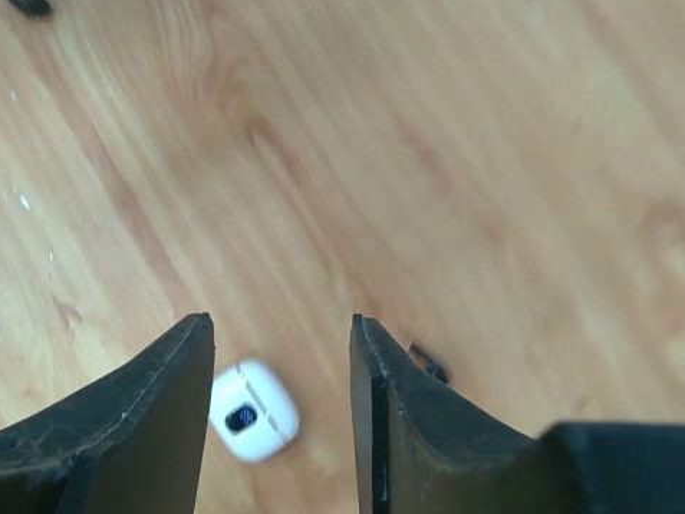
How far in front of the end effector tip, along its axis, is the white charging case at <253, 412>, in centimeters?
7.3 centimeters forward.
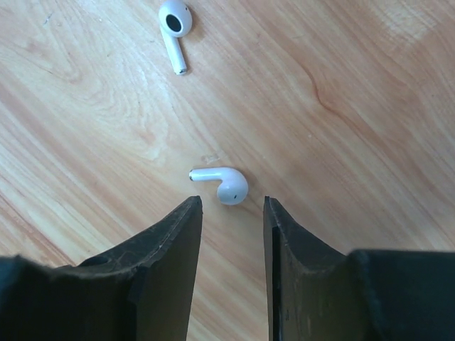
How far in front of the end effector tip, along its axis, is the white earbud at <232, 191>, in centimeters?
0.8 centimeters forward.
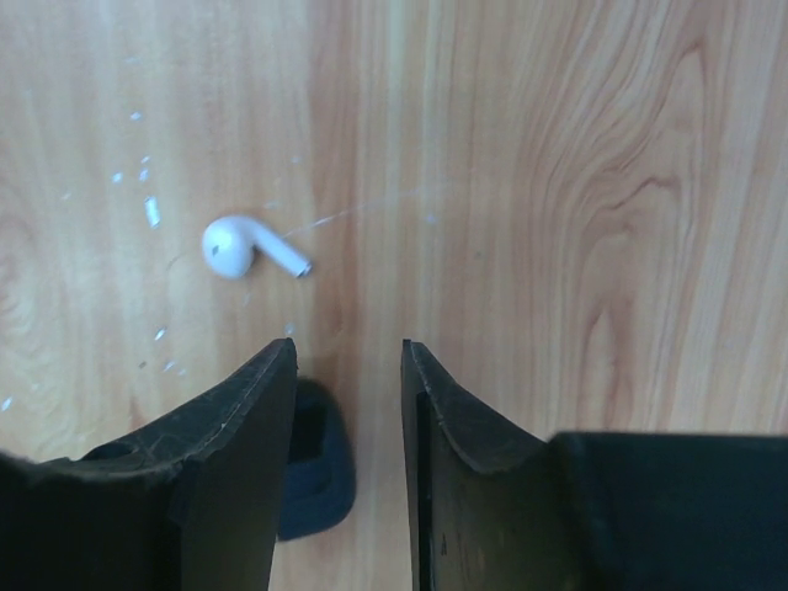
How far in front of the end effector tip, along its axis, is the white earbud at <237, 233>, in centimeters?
3.2 centimeters forward.
